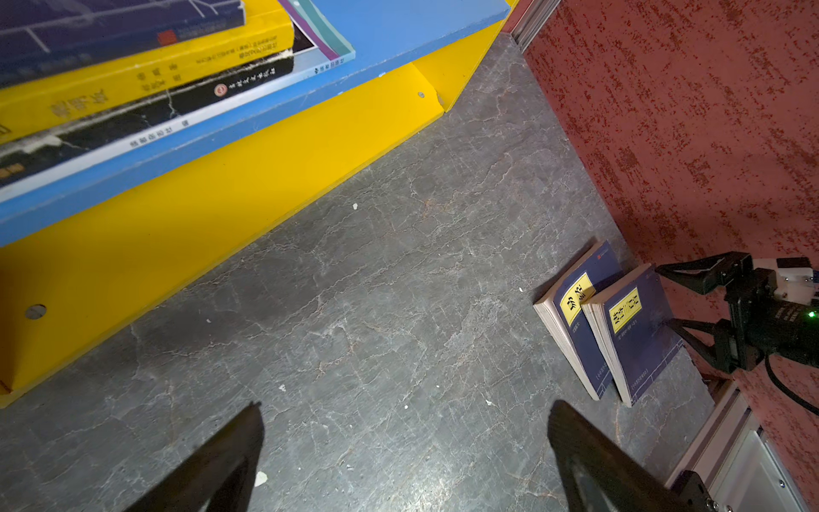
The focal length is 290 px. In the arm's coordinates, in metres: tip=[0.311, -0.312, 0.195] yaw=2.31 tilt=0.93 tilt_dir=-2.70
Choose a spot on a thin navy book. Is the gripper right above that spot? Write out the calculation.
Thin navy book: pixel (169, 22)
Spot straight below the gripper: (325, 401)
Offset right in the image ≈ -0.096 m
Offset up in the image ≈ 0.128 m
Image right, in the arm's axes = (cos(yaw), sin(yaw)) = (cos(2.31), sin(2.31)) = (-0.674, 0.739)
Image up, in the arm's axes = (-sin(yaw), cos(yaw)) = (-0.739, -0.674)
Move = offset right × image right + offset up × image up = -0.096 × (-0.674, 0.739) + 0.128 × (-0.739, -0.674) = (-0.030, -0.157) m
New position = tip + move = (0.311, -0.312) + (-0.030, -0.157) = (0.281, -0.469) m
Length of the move = √((-0.030)² + (-0.157)²) = 0.160 m
Lined up (within 0.02 m)? 0.160 ≥ 0.02, so no
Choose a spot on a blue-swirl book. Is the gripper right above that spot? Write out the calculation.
Blue-swirl book: pixel (629, 310)
Spot straight below the gripper: (325, 401)
Offset right in the image ≈ 0.399 m
Offset up in the image ≈ 0.099 m
Image right, in the arm's axes = (cos(yaw), sin(yaw)) = (cos(2.31), sin(2.31)) = (-0.674, 0.739)
Image up, in the arm's axes = (-sin(yaw), cos(yaw)) = (-0.739, -0.674)
Move = offset right × image right + offset up × image up = 0.399 × (-0.674, 0.739) + 0.099 × (-0.739, -0.674) = (-0.342, 0.228) m
New position = tip + move = (0.311, -0.312) + (-0.342, 0.228) = (-0.031, -0.084) m
Length of the move = √((-0.342)² + 0.228²) = 0.411 m
Lined up (within 0.02 m)? 0.411 ≥ 0.02, so no
